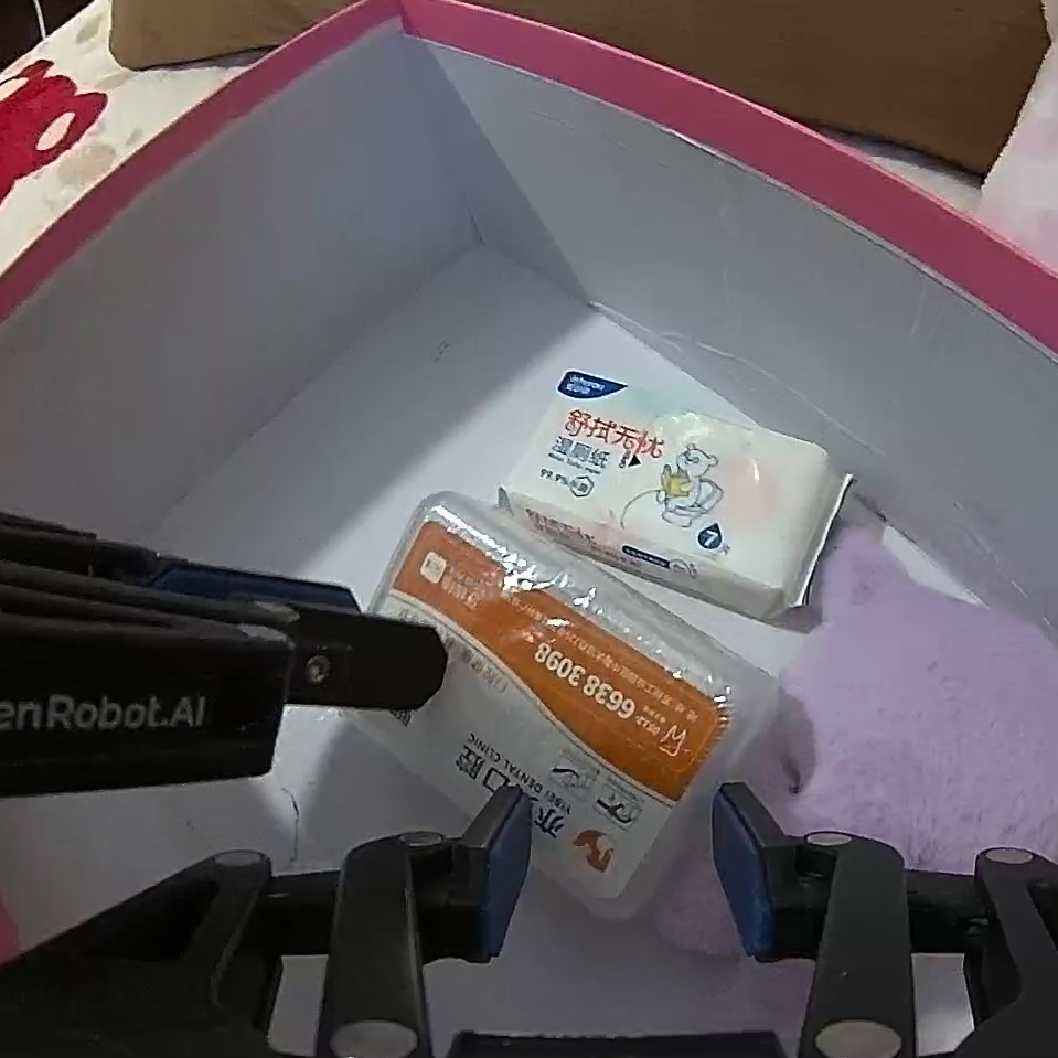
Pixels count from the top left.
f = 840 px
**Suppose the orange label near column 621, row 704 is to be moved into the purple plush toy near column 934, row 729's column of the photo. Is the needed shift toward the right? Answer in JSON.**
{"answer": "yes"}

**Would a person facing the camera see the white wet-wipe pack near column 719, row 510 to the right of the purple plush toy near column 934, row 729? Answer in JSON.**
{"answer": "yes"}

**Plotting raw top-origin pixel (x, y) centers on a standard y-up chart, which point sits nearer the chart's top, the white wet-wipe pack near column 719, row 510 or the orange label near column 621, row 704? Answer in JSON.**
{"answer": "the orange label"}

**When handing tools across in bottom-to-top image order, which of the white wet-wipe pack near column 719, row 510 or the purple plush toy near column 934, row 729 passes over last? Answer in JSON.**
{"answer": "the white wet-wipe pack"}

